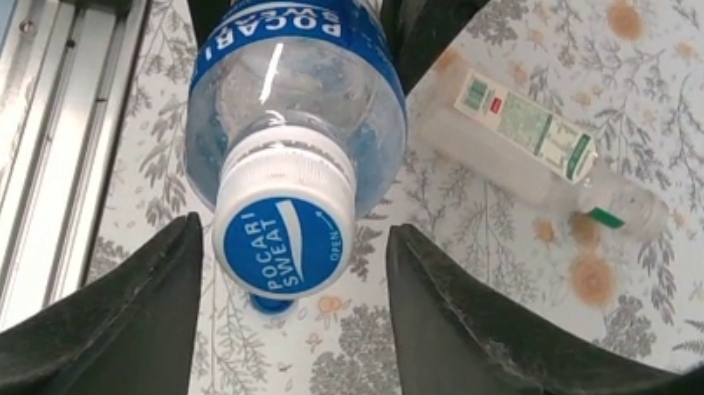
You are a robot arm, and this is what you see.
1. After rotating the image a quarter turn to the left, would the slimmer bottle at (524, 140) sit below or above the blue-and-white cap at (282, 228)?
Above.
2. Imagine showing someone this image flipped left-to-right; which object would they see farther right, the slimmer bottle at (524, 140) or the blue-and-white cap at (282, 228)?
The blue-and-white cap.
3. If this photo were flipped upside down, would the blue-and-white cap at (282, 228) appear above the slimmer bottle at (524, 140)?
Yes.
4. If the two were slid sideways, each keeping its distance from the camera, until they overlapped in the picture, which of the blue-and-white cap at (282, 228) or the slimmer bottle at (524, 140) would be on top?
The blue-and-white cap.
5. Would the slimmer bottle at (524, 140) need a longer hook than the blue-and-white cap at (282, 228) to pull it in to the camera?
Yes.
